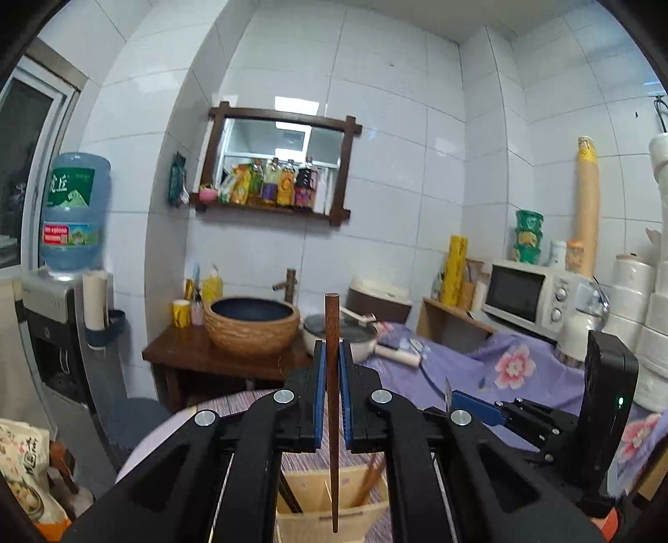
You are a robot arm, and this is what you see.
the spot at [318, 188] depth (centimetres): 111.4
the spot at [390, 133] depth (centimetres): 121.2
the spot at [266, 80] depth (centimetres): 102.8
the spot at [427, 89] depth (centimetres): 119.8
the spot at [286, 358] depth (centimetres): 90.5
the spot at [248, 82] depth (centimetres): 101.1
